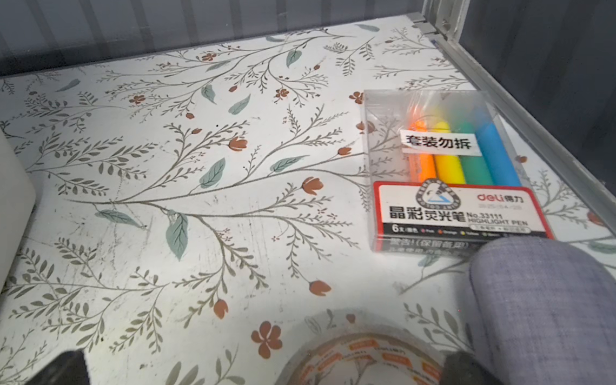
Q: Give me the difference in range between pixel x=405, y=50 and pixel x=218, y=346, the first being farther.
A: 7.4 in
Q: Determine the distance from pixel x=379, y=7 to pixel x=28, y=203.
A: 16.9 in
Q: How far from the camera would you say pixel x=28, y=203 is?
A: 9.2 in
